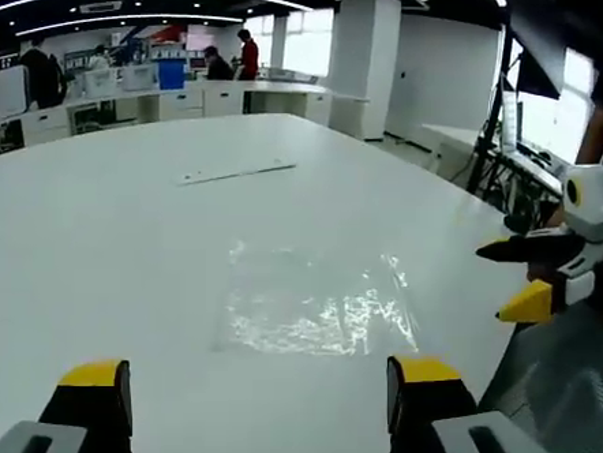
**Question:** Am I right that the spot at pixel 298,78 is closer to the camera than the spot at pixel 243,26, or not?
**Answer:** yes

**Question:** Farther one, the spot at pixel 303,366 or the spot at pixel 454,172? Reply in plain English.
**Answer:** That's the spot at pixel 454,172.

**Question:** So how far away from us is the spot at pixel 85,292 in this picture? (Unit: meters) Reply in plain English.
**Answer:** It's 0.26 meters away.

